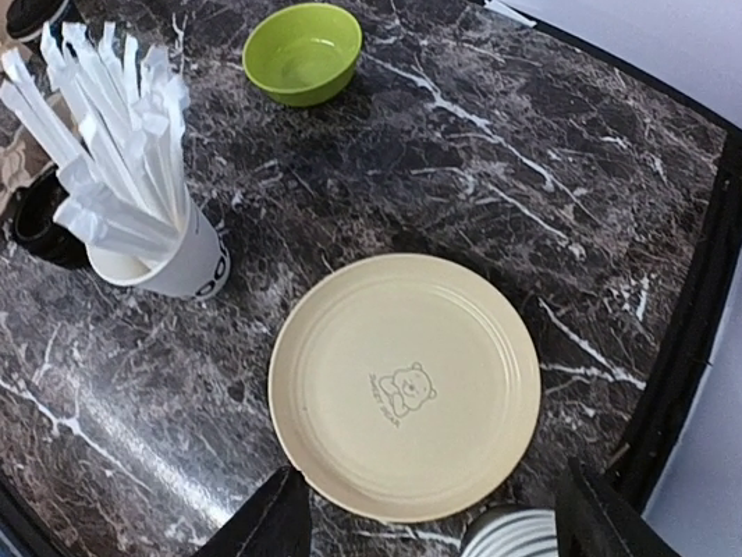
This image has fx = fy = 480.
**To be placed on the marble, does the plate near x=407, y=383 have to go down or up in the frame?**
Up.

**Is the plate near x=407, y=383 currently positioned right of the claw? Reply YES or NO.**
NO.

**To sit in the horizontal centre of the image, should the marble move right or left?**
Left.

